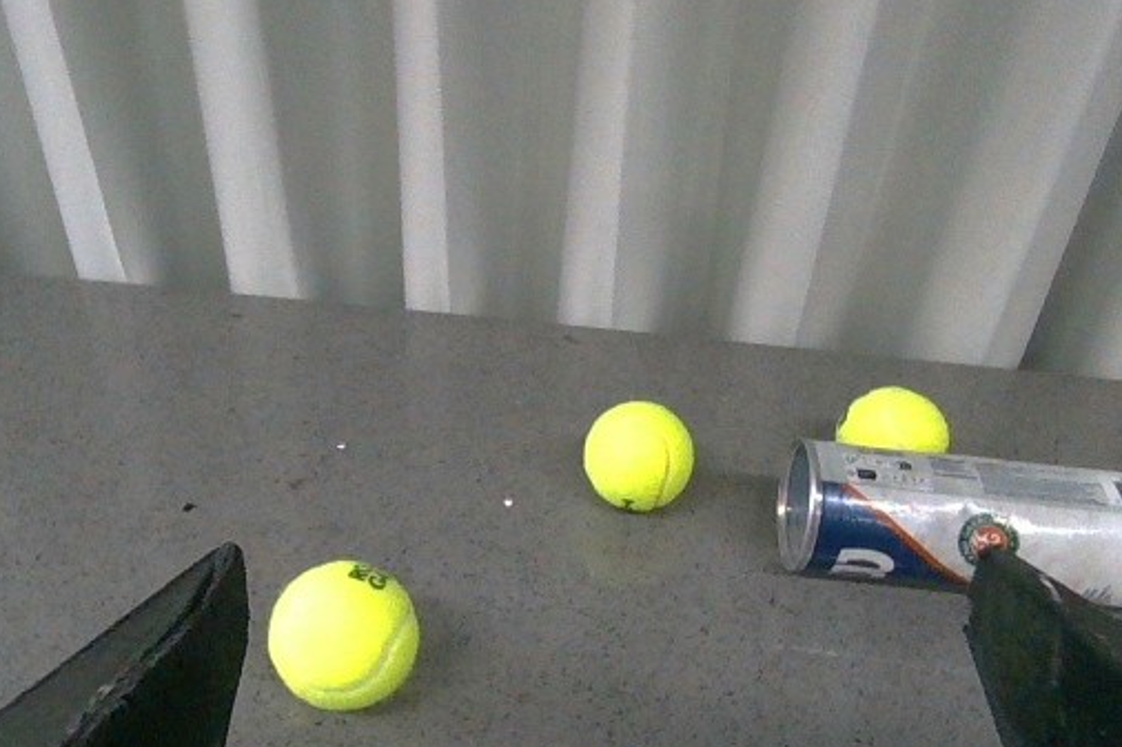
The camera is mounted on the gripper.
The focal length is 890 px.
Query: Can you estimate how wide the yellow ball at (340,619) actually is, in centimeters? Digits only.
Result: 6.4
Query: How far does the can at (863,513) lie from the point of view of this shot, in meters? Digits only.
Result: 0.468
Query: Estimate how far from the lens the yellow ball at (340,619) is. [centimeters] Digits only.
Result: 37.6
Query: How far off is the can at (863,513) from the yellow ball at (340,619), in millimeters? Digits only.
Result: 277
